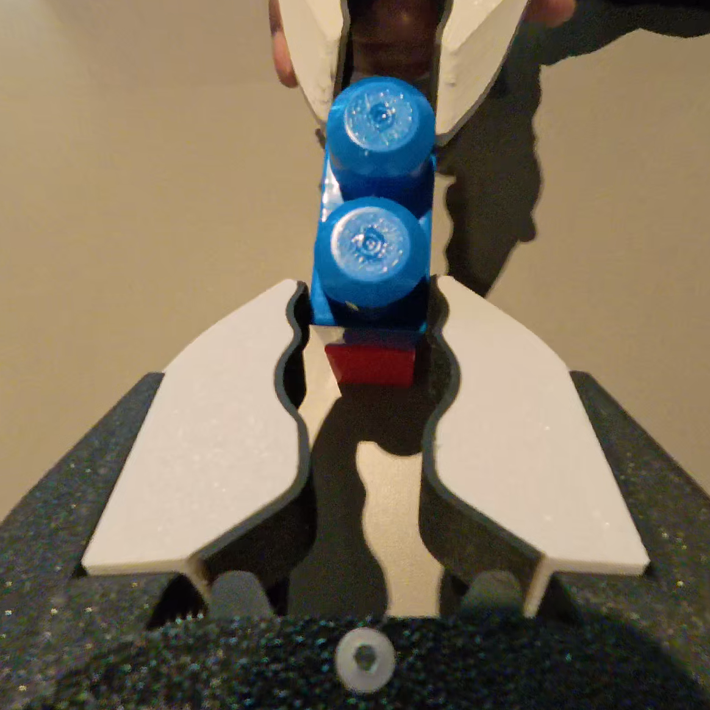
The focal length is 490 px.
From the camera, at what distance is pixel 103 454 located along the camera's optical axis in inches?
3.12

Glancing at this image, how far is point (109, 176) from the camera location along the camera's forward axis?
0.839 ft

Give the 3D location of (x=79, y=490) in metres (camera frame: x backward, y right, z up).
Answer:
(-0.074, -0.040, -0.019)

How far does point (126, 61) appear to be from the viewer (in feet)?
0.941

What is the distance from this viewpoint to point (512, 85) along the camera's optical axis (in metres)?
0.256

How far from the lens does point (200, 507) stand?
7.1 cm

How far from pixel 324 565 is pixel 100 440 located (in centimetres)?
12.1

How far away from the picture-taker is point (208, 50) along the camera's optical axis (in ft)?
0.935

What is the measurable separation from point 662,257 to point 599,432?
0.565 ft

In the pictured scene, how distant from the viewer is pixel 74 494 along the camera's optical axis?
0.073m

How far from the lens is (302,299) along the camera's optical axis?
0.120m

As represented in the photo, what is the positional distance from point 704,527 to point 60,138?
32.3 cm

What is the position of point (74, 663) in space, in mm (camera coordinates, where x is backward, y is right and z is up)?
(-56, -30, -33)

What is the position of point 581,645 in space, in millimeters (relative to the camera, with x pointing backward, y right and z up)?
(-53, 24, -30)

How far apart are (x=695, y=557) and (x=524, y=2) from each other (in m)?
0.132

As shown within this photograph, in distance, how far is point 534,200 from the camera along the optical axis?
0.229 m
